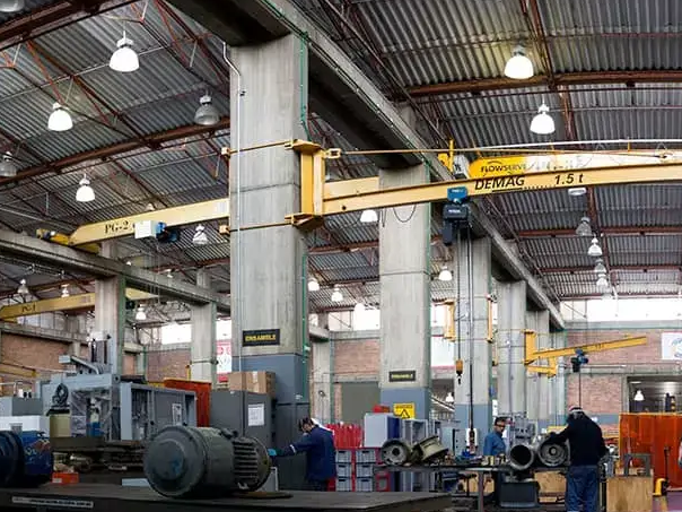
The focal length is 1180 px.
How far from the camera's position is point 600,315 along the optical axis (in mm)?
49919

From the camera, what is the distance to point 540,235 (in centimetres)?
3804

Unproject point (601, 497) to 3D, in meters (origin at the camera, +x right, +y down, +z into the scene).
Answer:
(3.40, 3.20, 16.22)

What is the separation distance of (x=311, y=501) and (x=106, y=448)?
5740 mm

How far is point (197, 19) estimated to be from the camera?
1694cm

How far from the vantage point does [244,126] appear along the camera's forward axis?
704 inches

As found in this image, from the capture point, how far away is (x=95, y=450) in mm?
11556

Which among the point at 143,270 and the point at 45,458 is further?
the point at 143,270

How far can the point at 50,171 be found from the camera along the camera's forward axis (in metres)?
28.5

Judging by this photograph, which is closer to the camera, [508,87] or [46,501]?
[46,501]

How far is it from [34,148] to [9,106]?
2252 mm

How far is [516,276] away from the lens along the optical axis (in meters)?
38.8

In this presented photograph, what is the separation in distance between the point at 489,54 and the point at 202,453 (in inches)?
700

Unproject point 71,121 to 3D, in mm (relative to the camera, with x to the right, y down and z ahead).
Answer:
(-5318, -2674, 23048)

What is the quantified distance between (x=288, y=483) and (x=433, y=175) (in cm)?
1084

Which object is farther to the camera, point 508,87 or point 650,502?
point 508,87

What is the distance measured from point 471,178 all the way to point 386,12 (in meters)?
3.38

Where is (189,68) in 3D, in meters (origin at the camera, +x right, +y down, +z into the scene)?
(-2.99, -3.70, 23.20)

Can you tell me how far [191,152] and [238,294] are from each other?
11.6m

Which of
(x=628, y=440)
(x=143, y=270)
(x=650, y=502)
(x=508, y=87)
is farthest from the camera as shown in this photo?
(x=143, y=270)

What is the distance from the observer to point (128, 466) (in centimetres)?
1188

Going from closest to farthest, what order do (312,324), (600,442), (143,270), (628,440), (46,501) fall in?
(46,501)
(600,442)
(628,440)
(143,270)
(312,324)

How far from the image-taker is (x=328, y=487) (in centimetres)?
1604
